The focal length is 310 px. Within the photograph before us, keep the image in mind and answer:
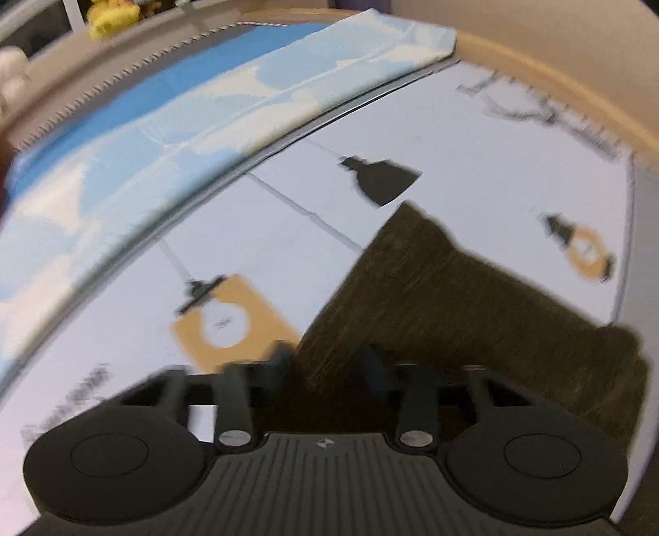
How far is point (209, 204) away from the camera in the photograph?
0.23m

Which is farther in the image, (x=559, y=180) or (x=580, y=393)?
(x=559, y=180)

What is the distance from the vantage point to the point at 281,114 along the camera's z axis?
29.6 cm

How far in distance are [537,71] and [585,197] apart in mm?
285

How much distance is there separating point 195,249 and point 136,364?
0.296 feet

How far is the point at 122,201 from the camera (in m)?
0.24

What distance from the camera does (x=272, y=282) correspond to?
186 mm

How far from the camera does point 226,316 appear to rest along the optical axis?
6.90 inches

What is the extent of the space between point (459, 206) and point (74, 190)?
1.367ft

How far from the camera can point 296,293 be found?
0.592ft

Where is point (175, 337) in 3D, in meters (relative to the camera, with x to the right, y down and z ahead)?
(-0.092, 0.036, 0.169)

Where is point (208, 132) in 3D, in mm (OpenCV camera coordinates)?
(-129, -157, 292)

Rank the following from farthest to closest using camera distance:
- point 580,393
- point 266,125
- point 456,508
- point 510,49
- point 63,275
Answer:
point 510,49 → point 266,125 → point 63,275 → point 580,393 → point 456,508

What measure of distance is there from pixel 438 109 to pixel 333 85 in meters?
0.13

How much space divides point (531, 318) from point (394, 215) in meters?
0.11

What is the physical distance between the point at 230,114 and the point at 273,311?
0.26 m

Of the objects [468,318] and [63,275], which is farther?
[63,275]

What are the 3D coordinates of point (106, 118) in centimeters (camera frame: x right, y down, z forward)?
(-40.4, -29.1, 40.2)

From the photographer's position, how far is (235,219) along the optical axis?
0.22 m

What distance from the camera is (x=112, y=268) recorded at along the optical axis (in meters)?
0.20

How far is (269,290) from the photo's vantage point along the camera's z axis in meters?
0.18

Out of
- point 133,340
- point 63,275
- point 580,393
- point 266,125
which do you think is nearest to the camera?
point 580,393

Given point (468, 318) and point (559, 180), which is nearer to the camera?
point (468, 318)
